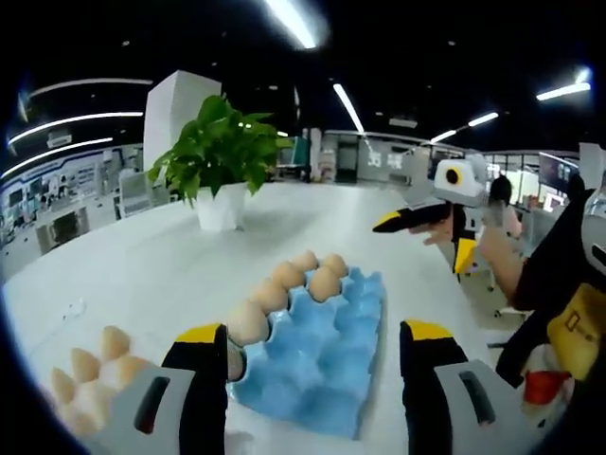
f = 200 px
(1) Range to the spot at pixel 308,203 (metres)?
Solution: 0.885 m
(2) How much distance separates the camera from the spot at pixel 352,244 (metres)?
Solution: 0.467 m
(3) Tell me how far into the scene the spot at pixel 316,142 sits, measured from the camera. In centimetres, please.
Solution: 555.3 cm
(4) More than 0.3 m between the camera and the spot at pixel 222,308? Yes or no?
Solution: no
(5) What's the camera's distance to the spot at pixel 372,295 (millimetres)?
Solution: 239 mm
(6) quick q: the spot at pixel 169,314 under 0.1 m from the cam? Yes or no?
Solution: no
